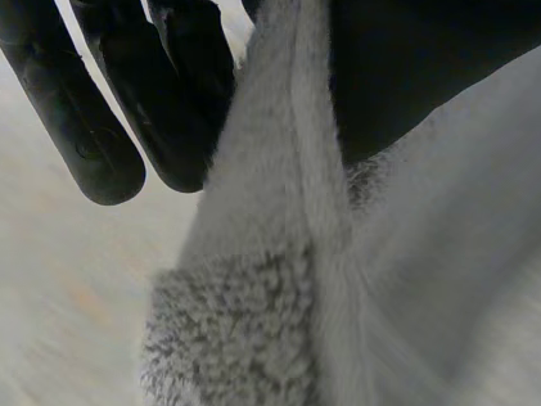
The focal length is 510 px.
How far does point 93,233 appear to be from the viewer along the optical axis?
23.07 inches

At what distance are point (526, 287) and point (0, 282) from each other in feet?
1.916

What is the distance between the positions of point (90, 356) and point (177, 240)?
0.521ft

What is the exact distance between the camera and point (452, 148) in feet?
1.910

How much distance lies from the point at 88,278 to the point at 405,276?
1.163 feet

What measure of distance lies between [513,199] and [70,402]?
1.739 ft

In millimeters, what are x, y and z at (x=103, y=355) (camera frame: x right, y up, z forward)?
(-184, -168, 546)

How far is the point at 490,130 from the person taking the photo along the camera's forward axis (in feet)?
1.925

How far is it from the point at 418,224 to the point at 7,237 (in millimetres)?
480

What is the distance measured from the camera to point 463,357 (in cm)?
51.8

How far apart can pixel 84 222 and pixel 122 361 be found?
0.552ft

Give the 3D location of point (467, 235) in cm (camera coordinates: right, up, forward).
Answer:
(21.1, -3.5, 55.3)

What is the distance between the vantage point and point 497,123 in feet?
1.929

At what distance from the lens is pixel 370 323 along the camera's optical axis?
53.3 cm

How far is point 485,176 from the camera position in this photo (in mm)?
571

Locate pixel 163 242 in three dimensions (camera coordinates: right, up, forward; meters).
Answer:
(-0.124, -0.045, 0.578)

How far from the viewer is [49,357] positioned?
21.66 inches

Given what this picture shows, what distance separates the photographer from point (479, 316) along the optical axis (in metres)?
0.529
